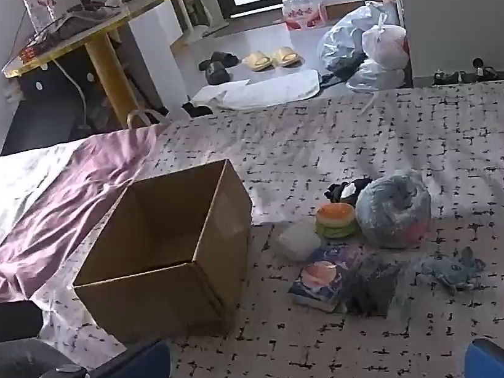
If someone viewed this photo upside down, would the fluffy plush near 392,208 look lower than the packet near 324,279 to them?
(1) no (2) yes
(2)
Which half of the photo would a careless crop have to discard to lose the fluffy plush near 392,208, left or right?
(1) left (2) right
(2)
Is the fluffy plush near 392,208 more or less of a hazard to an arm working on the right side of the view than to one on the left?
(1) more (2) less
(1)
